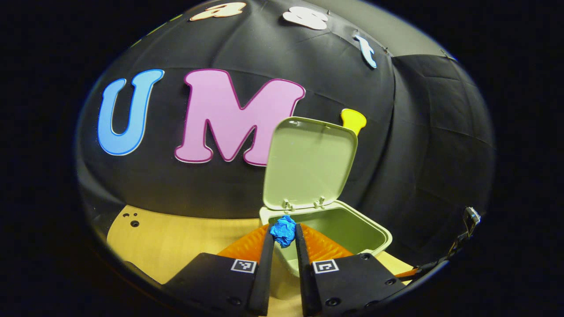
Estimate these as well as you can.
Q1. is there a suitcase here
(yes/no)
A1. no

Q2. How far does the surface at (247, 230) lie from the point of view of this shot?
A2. The camera is 46.9 cm from the surface at (247, 230).

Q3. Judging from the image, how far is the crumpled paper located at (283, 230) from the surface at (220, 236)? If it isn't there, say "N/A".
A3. Looks like 42.8 cm.

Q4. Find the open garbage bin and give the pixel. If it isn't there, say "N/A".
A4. (352, 229)

